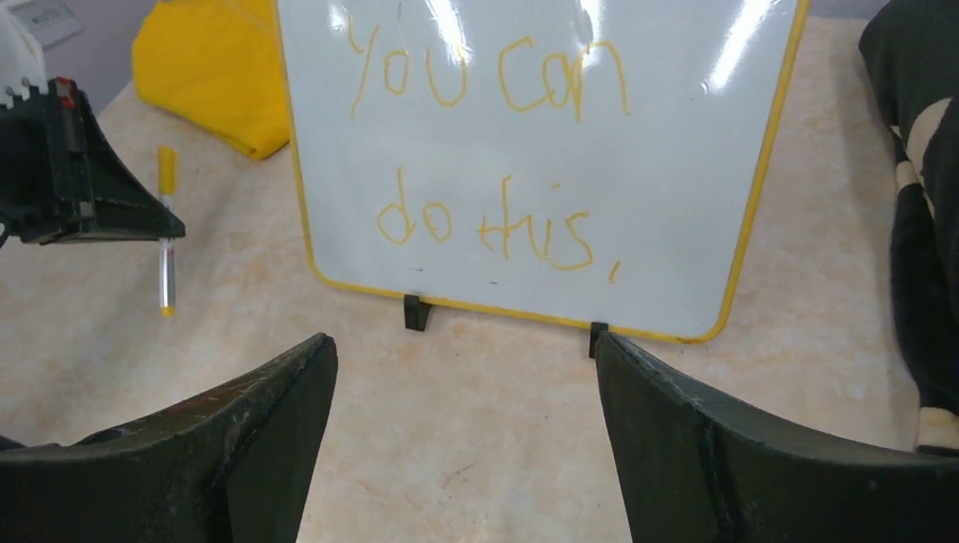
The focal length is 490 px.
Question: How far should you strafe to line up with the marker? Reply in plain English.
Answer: The left/right gap between the gripper fingers and the marker measures 247 millimetres to the left.

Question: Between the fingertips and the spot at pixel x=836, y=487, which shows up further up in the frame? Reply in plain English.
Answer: The fingertips are further up in the frame.

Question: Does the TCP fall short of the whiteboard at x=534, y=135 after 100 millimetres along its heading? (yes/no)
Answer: Yes

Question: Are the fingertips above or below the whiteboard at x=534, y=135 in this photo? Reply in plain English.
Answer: In the photo, the fingertips are below the whiteboard at x=534, y=135.

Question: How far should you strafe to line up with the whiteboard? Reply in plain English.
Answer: The side offset from the fingertips to the whiteboard works out to 42 millimetres to the right.

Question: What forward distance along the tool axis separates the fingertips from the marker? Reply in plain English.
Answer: The fingertips would draw level with the marker after a forward move of 149 millimetres.

